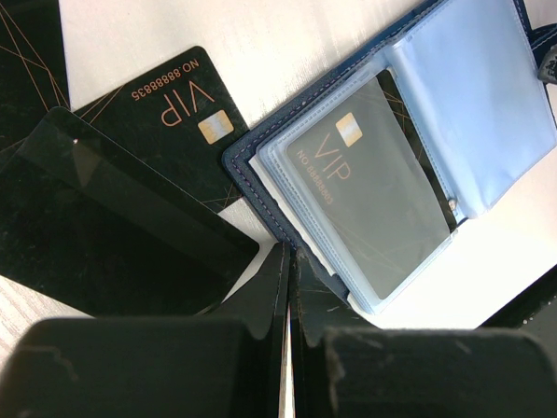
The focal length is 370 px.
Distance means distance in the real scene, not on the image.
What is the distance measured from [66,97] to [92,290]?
6.3 centimetres

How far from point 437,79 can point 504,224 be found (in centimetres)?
10.7

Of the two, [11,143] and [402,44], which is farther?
[402,44]

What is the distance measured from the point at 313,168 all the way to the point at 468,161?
77 millimetres

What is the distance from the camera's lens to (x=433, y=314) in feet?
0.64

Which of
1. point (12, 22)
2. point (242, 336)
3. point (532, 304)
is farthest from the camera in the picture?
point (532, 304)

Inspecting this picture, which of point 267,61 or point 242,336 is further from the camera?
point 267,61

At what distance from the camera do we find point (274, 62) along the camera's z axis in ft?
0.44

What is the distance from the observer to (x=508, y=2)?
0.15 m

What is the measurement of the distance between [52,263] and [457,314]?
20.0 centimetres

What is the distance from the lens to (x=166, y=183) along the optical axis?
12.7cm

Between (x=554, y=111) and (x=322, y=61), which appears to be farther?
(x=554, y=111)

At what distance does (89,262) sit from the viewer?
123 mm

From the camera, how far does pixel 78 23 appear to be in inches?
4.29

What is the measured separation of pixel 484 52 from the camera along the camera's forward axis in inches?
5.99

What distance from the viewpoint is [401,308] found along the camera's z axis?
0.19 m

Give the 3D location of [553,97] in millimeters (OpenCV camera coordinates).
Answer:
(154, -62, 198)

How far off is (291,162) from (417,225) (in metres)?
0.07

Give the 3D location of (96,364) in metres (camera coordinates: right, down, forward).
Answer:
(-0.016, 0.014, 0.032)

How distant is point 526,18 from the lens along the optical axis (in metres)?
0.17

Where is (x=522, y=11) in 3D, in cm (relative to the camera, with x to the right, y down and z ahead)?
(11.1, -9.0, 16.3)

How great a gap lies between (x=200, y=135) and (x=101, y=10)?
4.7 cm

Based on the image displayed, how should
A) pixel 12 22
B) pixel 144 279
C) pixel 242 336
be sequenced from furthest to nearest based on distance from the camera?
pixel 144 279, pixel 12 22, pixel 242 336
